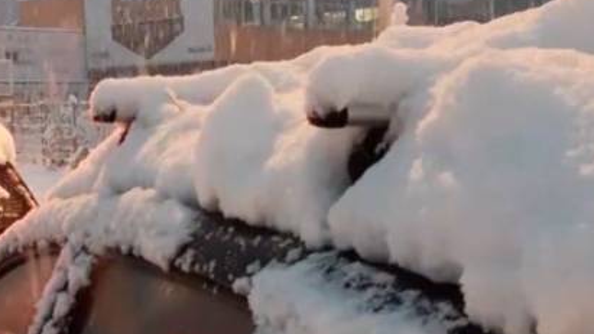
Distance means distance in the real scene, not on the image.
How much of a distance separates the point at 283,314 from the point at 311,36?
61.8 meters

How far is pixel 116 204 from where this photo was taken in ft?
8.93

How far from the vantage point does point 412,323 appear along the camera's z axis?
1.79 metres

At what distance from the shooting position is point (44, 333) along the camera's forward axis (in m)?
2.83

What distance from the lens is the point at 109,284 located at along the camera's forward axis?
271 cm

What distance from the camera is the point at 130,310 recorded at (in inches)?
102

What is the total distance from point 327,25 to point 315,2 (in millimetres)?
1244

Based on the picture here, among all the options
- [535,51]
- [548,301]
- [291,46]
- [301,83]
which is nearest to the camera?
[548,301]

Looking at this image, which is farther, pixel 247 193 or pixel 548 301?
pixel 247 193

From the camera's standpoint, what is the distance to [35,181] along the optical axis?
2860cm

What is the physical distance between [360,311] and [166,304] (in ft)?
2.23

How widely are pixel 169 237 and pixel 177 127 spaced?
1.29ft

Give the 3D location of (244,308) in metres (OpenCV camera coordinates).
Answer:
(-0.08, 0.22, 2.15)

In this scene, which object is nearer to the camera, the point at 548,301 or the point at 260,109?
the point at 548,301

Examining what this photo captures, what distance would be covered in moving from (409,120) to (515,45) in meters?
0.38

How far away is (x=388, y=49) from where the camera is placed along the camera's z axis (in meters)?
2.24

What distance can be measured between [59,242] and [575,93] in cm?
137

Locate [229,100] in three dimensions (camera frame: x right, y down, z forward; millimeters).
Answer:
(-120, -117, 2469)

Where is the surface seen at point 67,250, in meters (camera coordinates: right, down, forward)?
(-0.47, 0.17, 2.86)

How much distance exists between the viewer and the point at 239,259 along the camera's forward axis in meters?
2.22

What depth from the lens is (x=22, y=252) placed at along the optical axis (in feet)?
10.4

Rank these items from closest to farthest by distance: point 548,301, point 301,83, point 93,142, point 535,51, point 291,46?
point 548,301, point 535,51, point 301,83, point 93,142, point 291,46

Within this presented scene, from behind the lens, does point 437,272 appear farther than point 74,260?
No
